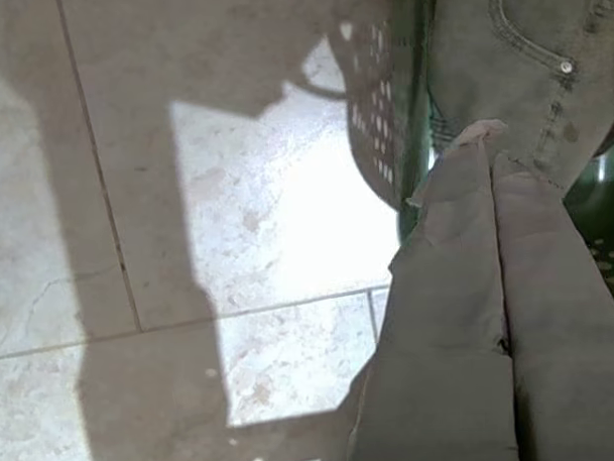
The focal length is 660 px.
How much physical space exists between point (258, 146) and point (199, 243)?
0.340 feet

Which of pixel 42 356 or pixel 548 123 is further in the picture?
pixel 42 356

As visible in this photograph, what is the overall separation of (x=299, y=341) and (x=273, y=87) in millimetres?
243

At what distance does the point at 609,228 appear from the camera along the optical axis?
51.2 centimetres

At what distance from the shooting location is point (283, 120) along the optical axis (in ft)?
1.950

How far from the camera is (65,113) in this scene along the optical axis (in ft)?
1.899

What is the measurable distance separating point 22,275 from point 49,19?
0.715 ft

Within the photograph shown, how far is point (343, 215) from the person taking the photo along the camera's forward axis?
0.621m

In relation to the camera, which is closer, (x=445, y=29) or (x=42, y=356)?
(x=445, y=29)

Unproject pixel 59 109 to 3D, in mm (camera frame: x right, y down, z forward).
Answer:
(-200, -101, 577)

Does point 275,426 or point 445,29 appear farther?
point 275,426

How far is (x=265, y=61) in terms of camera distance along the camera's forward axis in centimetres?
57.9

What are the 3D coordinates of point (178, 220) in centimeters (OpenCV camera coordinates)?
(-11.1, -1.0, 61.2)

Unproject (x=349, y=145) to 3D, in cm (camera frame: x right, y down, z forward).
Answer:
(4.0, -7.8, 60.4)

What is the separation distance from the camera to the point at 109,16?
0.560 metres

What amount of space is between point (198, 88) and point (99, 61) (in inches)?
3.14

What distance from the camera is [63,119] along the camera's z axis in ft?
1.902

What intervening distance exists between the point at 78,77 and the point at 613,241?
46.1 centimetres

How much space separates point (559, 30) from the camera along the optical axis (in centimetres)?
46.4

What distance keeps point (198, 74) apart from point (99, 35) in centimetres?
8.1

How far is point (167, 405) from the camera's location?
2.158 ft
